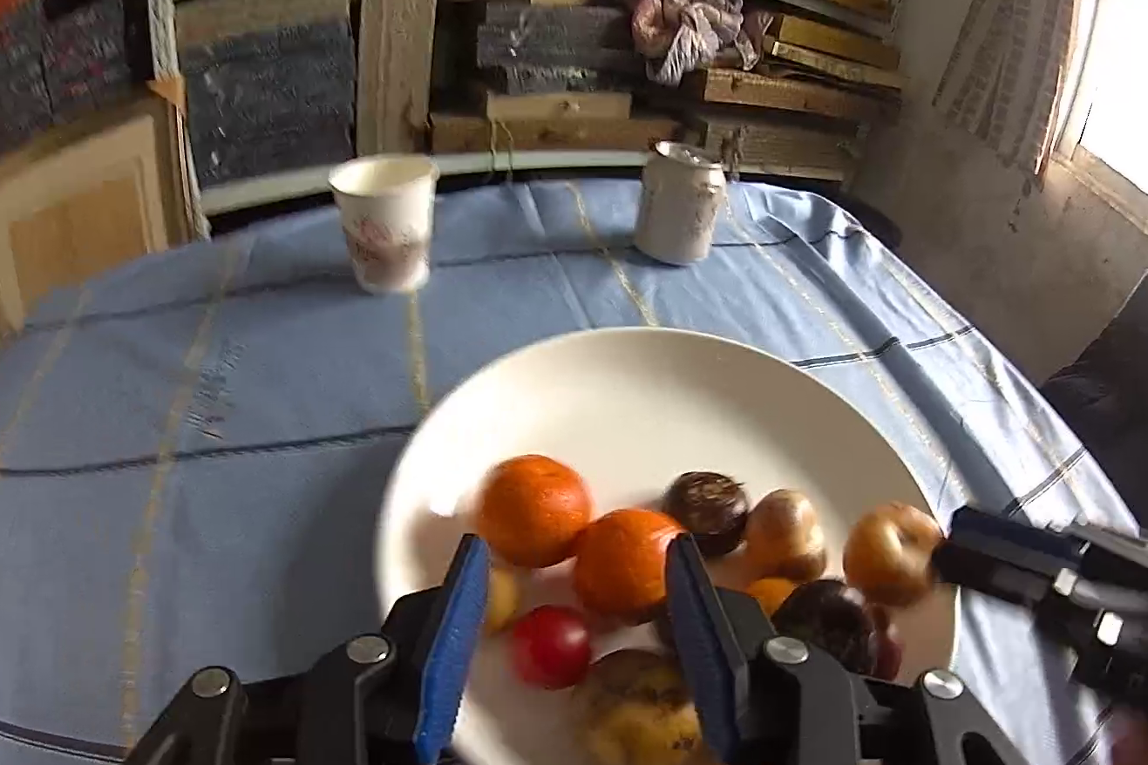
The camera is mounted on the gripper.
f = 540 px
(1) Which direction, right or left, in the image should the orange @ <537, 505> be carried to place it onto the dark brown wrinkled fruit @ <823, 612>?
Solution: right
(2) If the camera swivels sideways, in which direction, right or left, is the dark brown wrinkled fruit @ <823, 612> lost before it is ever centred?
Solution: left
